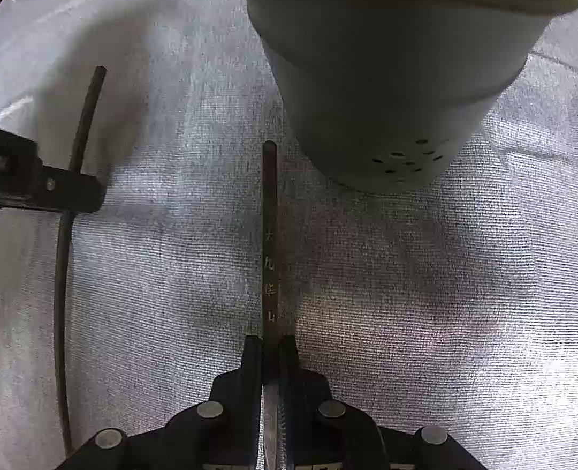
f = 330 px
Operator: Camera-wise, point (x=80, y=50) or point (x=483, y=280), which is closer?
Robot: Point (x=483, y=280)
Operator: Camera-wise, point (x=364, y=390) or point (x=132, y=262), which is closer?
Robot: Point (x=364, y=390)
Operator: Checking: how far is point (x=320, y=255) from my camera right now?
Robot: 29.0 cm
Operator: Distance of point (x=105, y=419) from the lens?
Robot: 29.8 cm
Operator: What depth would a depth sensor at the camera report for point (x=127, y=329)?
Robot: 30.9 cm
